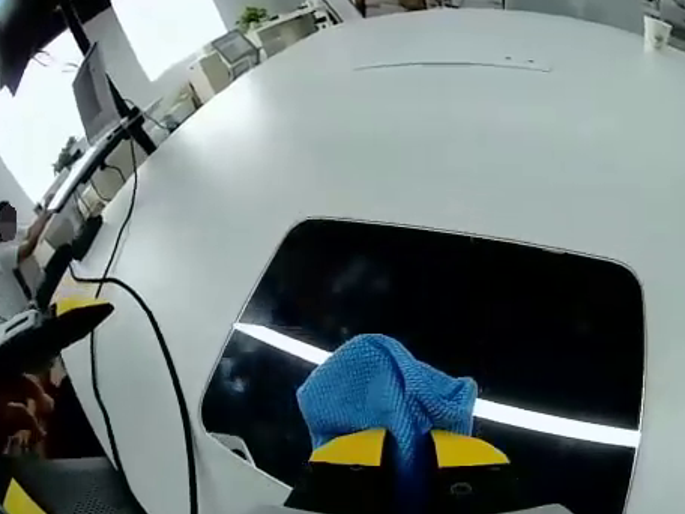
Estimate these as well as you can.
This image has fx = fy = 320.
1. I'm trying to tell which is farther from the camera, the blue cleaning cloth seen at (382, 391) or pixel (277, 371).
Pixel (277, 371).
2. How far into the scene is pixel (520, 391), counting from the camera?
Roughly 11.1 centimetres.
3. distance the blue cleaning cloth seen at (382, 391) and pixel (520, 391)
Roughly 6.3 centimetres.
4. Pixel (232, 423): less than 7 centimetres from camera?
Nope.
